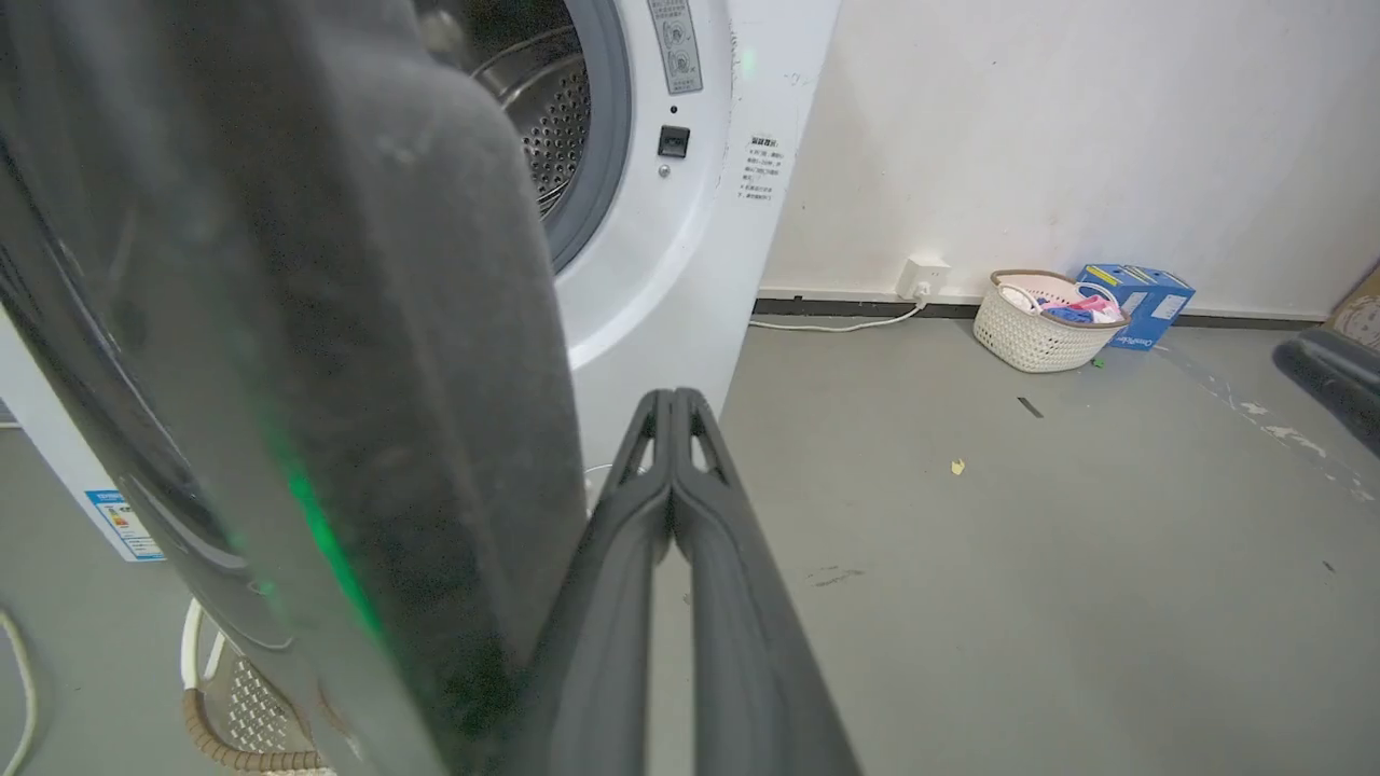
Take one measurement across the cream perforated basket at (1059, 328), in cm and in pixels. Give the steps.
Actual size ≈ 28.7 cm
Endpoints: (981, 305), (1107, 342)
Size in pixels = √((1107 − 981)² + (342 − 305)²) = 131 px
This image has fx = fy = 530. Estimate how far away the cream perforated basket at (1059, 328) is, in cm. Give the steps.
Depth = focal length × actual size ÷ size in pixels = 530 × 28.7 ÷ 131 = 116.1 cm
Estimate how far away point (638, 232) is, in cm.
43.2
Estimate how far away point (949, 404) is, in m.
1.037
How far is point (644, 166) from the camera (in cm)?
40.1
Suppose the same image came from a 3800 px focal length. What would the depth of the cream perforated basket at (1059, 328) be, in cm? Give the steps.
Depth = focal length × actual size ÷ size in pixels = 3800 × 28.7 ÷ 131 = 832.5 cm
